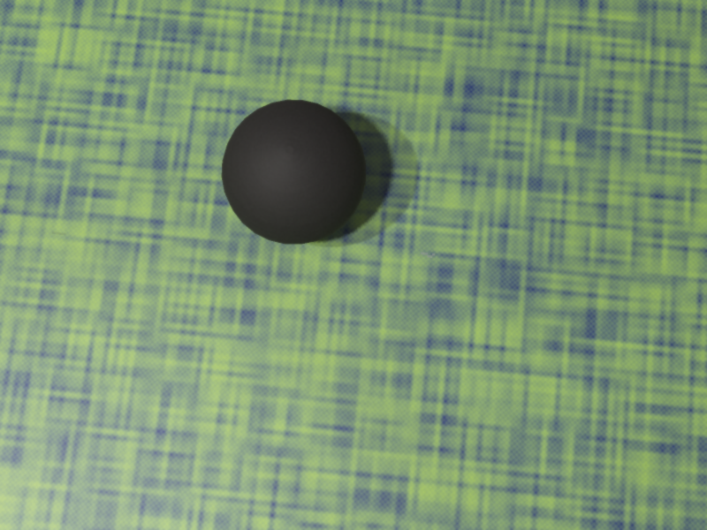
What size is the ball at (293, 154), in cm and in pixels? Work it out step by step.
Real size ~ 3.6 cm
Edges: (293, 100), (293, 244)
Apparent size = 244 - 100 = 144 px
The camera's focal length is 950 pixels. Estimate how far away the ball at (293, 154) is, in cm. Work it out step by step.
Depth = focal length * real size / apparent size = 950 * 3.6 / 144 = 23.8 cm
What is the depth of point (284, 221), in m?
0.24
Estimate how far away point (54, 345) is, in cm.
25.9
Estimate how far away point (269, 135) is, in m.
0.23
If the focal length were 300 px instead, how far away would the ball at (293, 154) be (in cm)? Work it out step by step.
Depth = focal length * real size / apparent size = 300 * 3.6 / 144 = 7.5 cm
